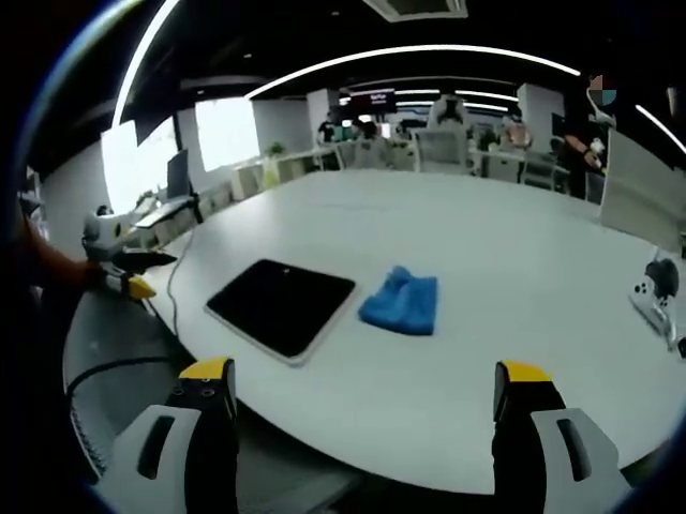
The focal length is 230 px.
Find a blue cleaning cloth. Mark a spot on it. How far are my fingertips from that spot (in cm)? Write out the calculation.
Where the fingertips would meet: at (373, 354), depth ≈ 12.8 cm
Blue cleaning cloth: at (403, 305), depth ≈ 27.9 cm
Ahead = object depth - fingertip depth = 27.9 - 12.8 = 15.1 cm
Right of the fingertips ≈ 5.0 cm
Down from the fingertips ≈ 0.0 cm
Distance = √(ahead² + right² + down²) = √(15.1² + 5.0² + 0.0²) = 15.9 cm
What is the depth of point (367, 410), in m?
0.182
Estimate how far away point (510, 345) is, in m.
0.213
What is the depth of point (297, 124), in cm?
528.6
